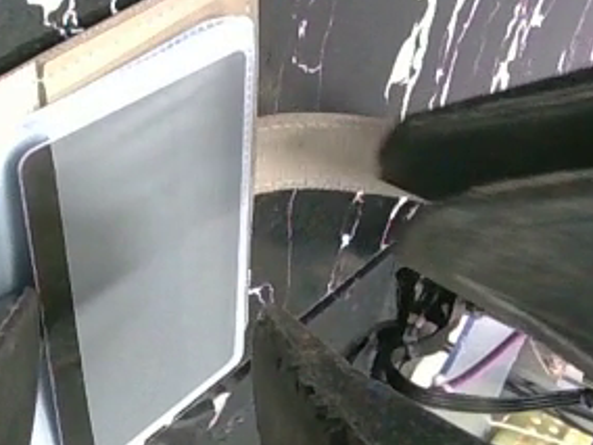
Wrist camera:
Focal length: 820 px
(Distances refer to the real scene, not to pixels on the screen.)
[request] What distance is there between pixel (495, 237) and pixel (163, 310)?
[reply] about 66 mm
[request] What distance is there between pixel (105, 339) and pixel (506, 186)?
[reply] about 80 mm
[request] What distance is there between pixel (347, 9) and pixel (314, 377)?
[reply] about 129 mm
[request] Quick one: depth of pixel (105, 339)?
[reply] about 158 mm
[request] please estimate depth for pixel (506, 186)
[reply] about 153 mm
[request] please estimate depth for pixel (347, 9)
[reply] about 213 mm
